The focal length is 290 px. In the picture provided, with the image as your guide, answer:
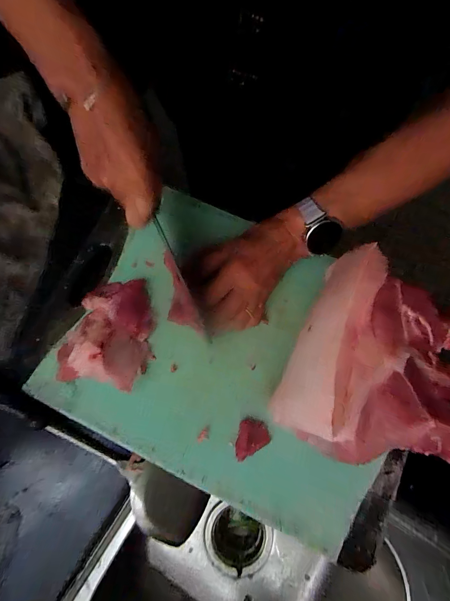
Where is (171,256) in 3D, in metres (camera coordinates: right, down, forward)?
(-0.064, -0.052, 0.350)

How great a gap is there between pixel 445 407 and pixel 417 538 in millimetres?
212

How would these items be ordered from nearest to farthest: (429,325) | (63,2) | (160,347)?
(63,2) < (429,325) < (160,347)

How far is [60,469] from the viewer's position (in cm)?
32.7

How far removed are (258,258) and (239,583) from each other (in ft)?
1.679

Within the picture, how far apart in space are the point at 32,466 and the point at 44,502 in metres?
0.040

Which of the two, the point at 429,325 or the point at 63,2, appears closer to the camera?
the point at 63,2

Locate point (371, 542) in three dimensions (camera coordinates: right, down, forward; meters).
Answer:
(0.144, 0.237, 0.288)

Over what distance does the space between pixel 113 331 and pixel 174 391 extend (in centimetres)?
9.5

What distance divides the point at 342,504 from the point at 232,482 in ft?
0.367

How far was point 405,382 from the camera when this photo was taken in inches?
9.80

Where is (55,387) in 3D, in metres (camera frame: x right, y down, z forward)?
(-0.190, 0.097, 0.329)

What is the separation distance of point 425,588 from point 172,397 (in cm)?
34.3

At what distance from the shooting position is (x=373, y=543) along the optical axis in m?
0.288

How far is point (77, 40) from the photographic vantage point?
222mm

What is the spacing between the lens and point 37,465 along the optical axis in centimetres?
32.1

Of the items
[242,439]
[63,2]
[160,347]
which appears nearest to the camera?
[63,2]

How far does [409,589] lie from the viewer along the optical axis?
1.049 feet

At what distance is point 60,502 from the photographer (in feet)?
1.054

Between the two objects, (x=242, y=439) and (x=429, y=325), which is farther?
(x=242, y=439)

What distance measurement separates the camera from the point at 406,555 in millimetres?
332

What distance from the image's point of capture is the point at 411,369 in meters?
0.256
